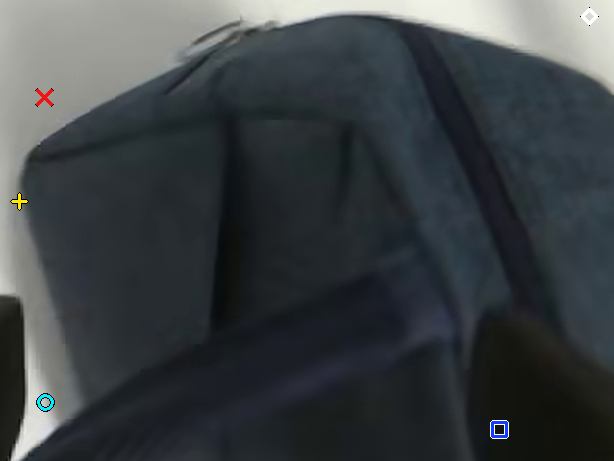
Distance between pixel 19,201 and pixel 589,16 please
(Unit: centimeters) 36.2 cm
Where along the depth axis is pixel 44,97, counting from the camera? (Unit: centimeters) 31.1 cm
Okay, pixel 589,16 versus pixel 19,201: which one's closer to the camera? pixel 19,201
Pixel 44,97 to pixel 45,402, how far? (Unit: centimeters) 12.6 cm
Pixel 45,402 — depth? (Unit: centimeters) 31.5 cm
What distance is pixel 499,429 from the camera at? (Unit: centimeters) 11.5 cm
